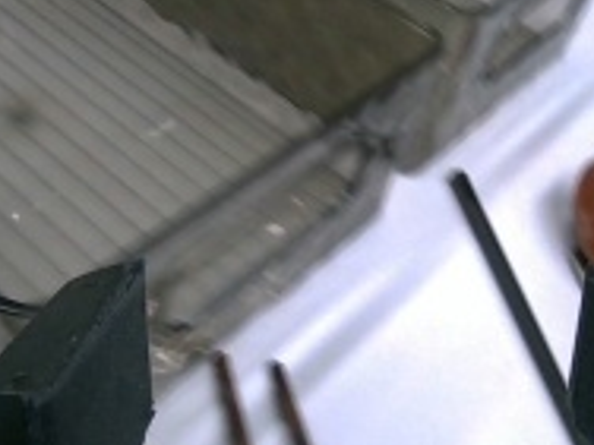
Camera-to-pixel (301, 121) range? roughly 28.6 centimetres
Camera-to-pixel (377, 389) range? roughly 21.7 centimetres
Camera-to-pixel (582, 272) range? roughly 26.2 centimetres
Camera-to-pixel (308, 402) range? roughly 21.0 centimetres
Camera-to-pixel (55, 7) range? roughly 32.0 centimetres
